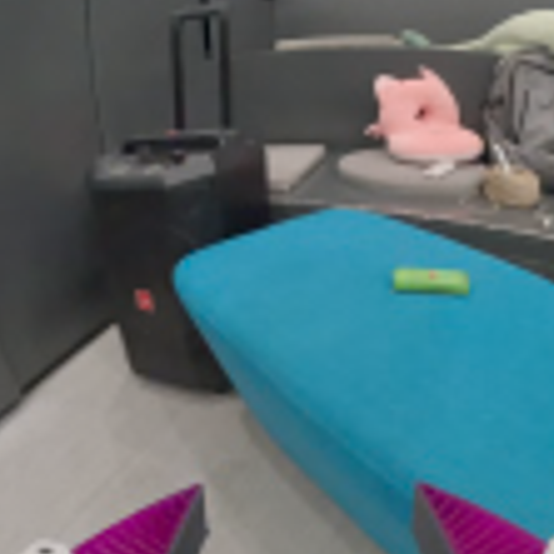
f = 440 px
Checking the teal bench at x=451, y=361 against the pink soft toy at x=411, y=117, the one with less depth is the teal bench.
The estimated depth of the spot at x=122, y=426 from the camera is 97.3 cm.
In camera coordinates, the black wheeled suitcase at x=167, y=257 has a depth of 85.5 cm.
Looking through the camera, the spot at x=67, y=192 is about 112.2 cm away.
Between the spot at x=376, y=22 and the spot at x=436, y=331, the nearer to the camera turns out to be the spot at x=436, y=331.
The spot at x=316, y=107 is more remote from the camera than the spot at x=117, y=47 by 33.8 cm.
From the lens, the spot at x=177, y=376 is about 103.8 cm away.
